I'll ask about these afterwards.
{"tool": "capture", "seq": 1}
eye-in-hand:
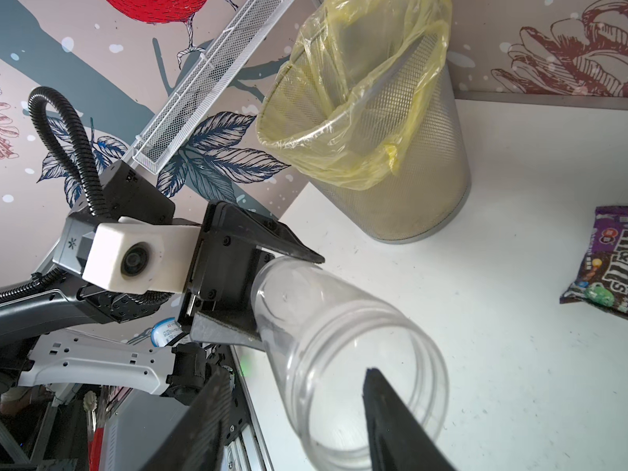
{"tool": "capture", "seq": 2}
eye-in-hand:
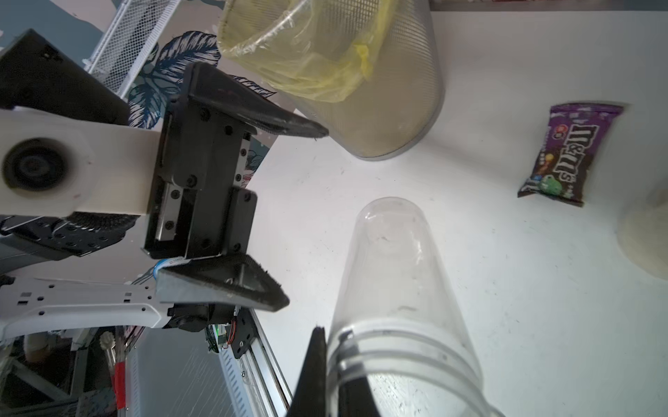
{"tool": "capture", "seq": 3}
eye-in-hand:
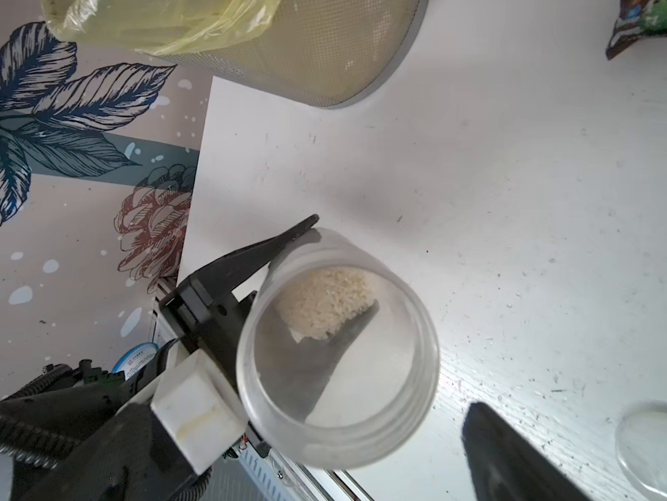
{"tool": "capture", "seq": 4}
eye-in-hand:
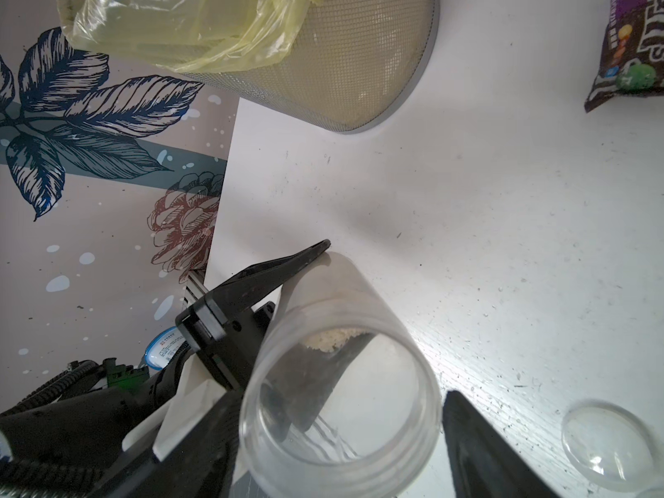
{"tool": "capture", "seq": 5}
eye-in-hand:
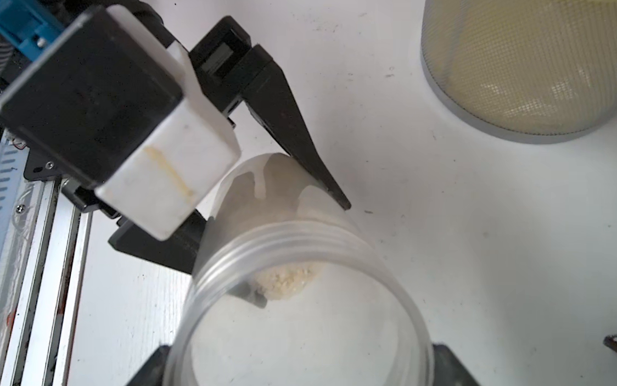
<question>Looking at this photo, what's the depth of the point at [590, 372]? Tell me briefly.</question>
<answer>30.4 cm or so.</answer>
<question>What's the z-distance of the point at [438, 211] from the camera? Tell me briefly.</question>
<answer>Roughly 36.0 cm.</answer>
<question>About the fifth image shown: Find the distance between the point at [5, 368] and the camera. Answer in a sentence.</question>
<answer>The depth is 34.4 cm.</answer>
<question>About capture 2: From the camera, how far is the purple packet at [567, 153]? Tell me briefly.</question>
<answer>Close to 26.8 cm.</answer>
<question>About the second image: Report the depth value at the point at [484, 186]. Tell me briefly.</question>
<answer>Looks like 33.0 cm.</answer>
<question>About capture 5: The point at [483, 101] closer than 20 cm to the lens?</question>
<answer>No</answer>
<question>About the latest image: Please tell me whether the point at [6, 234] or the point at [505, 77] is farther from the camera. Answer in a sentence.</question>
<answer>The point at [6, 234] is further.</answer>
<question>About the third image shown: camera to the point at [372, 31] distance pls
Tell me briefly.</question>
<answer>Approximately 32.1 cm.</answer>
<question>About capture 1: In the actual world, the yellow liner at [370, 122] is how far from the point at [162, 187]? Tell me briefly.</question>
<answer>Best guess: 56.7 cm.</answer>
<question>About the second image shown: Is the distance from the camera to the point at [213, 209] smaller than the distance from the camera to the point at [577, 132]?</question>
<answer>Yes</answer>
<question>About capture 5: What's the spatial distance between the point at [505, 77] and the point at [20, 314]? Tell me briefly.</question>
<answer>Somewhere around 49.5 cm.</answer>
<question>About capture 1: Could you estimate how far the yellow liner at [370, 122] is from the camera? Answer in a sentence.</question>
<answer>It's about 27.8 cm away.</answer>
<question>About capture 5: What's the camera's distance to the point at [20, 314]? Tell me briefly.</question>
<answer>Roughly 36.2 cm.</answer>
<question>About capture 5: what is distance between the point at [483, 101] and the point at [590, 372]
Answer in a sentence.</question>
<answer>It comes to 22.3 cm.</answer>
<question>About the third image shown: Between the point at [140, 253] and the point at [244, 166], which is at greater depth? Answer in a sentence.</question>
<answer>My answer is the point at [140, 253].</answer>
